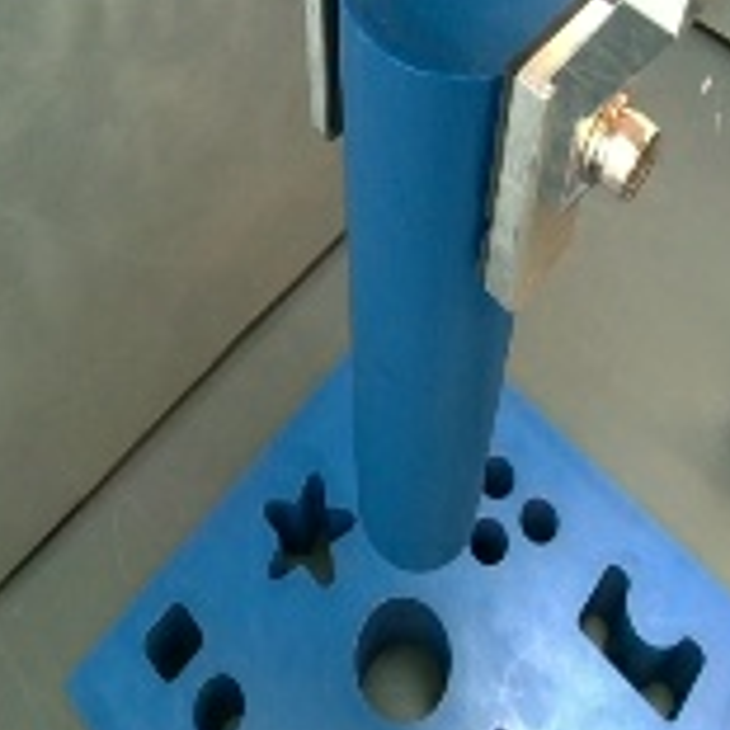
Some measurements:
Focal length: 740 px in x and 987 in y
Of the blue block @ (694, 727) and the peg @ (426, 233), the one sitting further away is the blue block.
For the spot at pixel (675, 261) versus the spot at pixel (383, 595), the deeper object is the spot at pixel (675, 261).
Of the spot at pixel (223, 619) and the spot at pixel (96, 157), the more distant from the viewpoint is the spot at pixel (96, 157).
The straight-line distance between the blue block @ (694, 727) and the peg @ (426, 233) is 26cm.
The spot at pixel (284, 435) sits 38cm from the camera.
Between the spot at pixel (87, 506) and the spot at pixel (445, 412), the greater distance from the camera belongs to the spot at pixel (87, 506).
